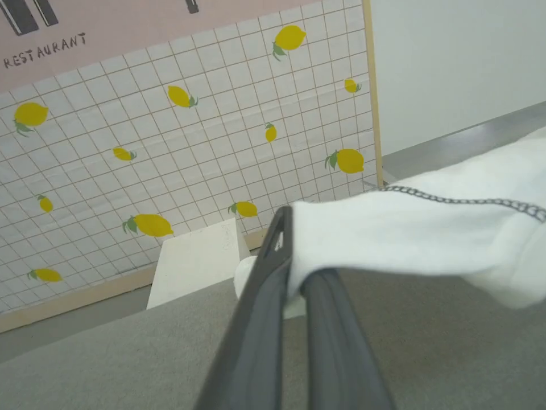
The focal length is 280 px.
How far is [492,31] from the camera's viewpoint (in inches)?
34.42

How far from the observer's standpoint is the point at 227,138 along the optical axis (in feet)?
2.35

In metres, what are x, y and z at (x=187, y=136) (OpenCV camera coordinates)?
(-0.210, -0.170, 0.696)

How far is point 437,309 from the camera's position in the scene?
22.6 centimetres

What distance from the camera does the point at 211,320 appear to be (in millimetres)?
292

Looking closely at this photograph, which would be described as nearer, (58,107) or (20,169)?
(58,107)

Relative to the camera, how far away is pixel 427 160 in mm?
1103

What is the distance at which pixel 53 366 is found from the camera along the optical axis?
0.30 meters

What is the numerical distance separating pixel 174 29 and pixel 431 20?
2.529 ft

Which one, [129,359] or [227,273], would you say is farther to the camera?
[227,273]

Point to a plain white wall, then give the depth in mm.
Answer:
[490, 56], 919 mm

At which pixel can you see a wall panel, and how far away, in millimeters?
(149,142), 685 millimeters

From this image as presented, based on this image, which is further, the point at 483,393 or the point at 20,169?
the point at 20,169

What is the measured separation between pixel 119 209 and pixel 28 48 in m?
0.40

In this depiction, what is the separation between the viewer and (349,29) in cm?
64.1

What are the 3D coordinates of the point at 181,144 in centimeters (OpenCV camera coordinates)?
(-22.7, -15.2, 70.3)

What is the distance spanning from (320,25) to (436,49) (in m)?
0.50

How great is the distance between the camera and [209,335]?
27.6 cm

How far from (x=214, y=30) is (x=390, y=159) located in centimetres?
84.3

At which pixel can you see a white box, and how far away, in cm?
(197, 261), 72.7 cm
